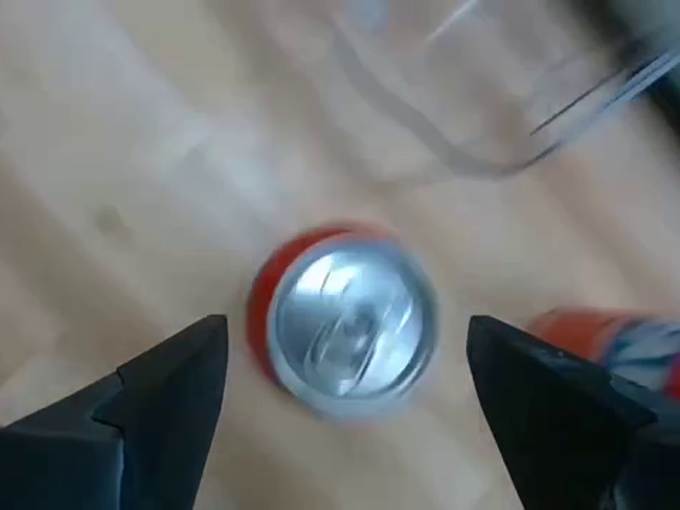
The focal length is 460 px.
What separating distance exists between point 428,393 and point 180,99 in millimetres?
222

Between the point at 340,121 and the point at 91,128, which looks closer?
the point at 91,128

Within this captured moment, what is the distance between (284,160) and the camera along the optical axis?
26.2 cm

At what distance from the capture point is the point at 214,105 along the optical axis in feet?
0.83

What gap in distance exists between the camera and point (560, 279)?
0.30 metres

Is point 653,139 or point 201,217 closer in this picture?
point 201,217

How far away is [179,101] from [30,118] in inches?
3.06

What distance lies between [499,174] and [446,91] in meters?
0.06

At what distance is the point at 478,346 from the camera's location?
10.4 centimetres

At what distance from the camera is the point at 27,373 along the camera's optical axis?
226 millimetres

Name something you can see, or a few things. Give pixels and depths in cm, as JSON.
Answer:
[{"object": "red Fanta can", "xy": [343, 322], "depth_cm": 21.1}]

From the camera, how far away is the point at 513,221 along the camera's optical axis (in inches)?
11.64

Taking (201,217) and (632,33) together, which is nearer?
(201,217)

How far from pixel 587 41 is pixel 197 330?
0.33 metres

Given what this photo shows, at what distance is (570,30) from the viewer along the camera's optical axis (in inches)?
12.10

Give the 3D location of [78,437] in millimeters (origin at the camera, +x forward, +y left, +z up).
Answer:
(52, 31, -22)

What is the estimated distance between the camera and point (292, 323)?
0.670ft

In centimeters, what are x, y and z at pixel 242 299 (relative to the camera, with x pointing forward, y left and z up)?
(25.5, 5.5, -2.5)
